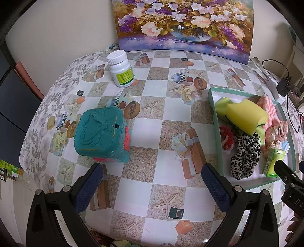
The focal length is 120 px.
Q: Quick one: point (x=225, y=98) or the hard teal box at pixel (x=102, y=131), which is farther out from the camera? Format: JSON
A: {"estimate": "point (x=225, y=98)"}
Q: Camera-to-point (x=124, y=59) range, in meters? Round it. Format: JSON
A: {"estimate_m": 0.25}
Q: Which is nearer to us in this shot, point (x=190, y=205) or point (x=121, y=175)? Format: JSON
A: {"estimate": "point (x=190, y=205)"}
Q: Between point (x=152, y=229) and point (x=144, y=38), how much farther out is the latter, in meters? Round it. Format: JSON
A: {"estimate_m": 0.22}
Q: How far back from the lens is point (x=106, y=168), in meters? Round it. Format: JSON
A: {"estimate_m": 0.22}
